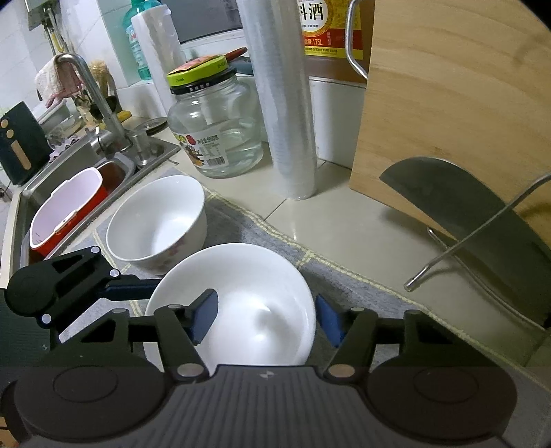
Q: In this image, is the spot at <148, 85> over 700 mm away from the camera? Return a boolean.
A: False
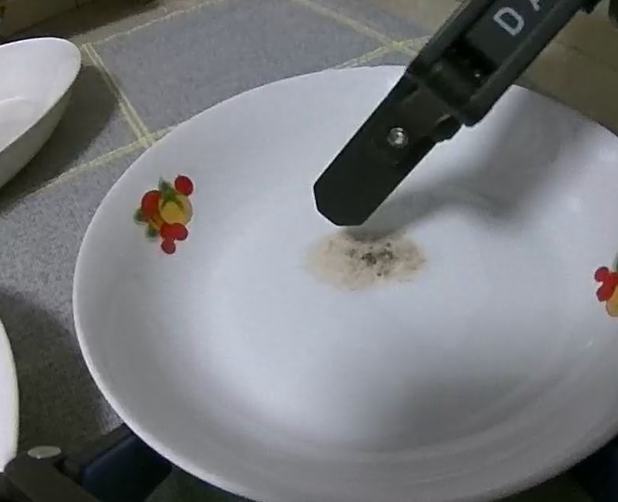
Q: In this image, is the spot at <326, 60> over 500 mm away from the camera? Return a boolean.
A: False
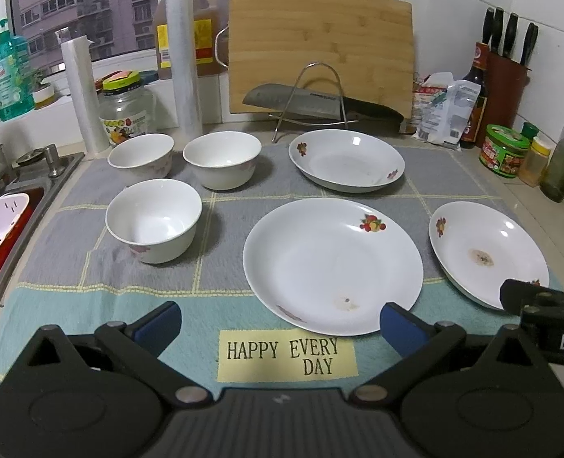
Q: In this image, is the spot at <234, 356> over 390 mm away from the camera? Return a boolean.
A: False
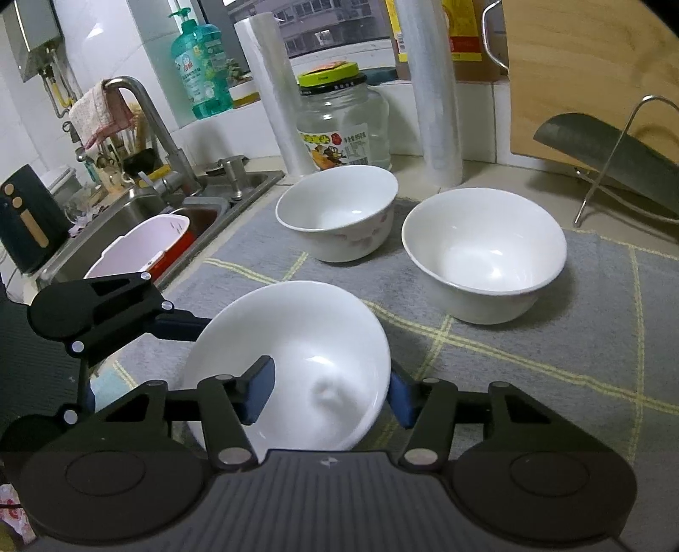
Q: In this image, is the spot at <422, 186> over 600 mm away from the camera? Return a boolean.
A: False
